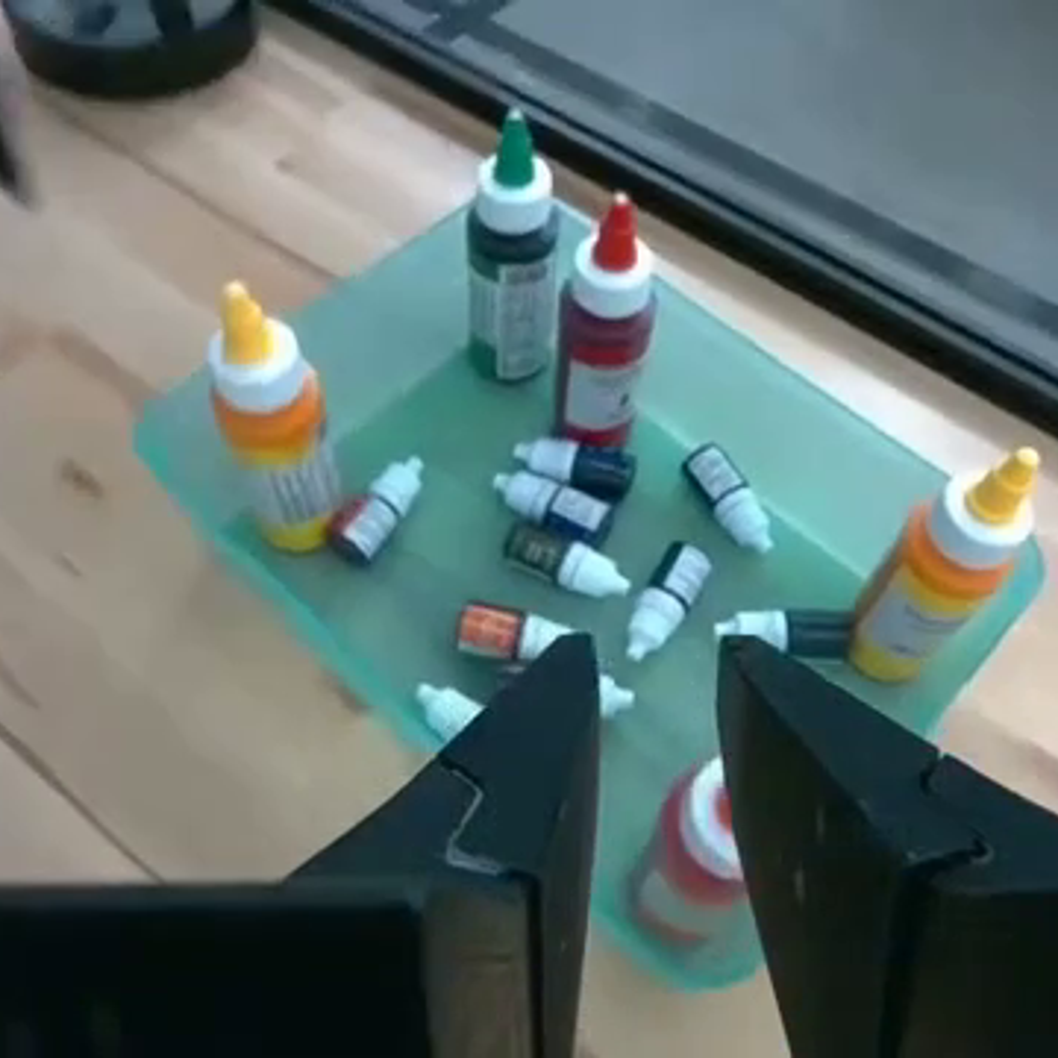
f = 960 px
- Looking from the camera, where would a wedge on the red bottle at [606, 298] stop it from drifting sideways into the yellow bottle at [268, 395], right or left?
= left
- Suppose a camera move to centre the teal tray at [841, 480] is too small. Which side of centre will the teal tray at [841, 480] still be on, left or right?
= right
- To make the red bottle at [606, 298] bump the yellow bottle at [268, 395] by a sideways shove, should the shove go leftward or rightward, as the camera sees it?
= leftward
